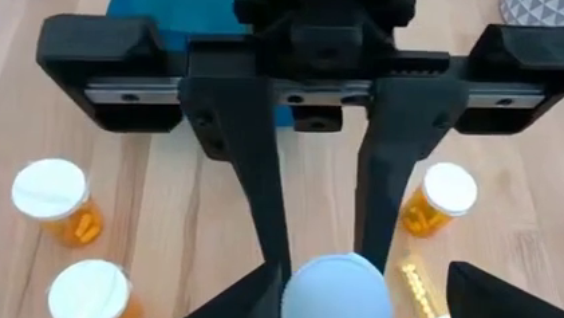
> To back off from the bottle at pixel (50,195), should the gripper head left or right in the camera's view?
right
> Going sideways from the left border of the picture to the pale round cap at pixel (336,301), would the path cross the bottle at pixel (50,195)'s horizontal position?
yes
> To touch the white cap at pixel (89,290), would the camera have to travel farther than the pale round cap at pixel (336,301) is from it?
yes
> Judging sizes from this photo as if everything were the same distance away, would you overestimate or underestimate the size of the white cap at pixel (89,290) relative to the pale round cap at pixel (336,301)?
underestimate
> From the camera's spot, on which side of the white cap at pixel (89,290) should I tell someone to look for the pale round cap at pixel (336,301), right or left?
right
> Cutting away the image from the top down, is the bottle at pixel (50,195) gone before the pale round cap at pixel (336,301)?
yes
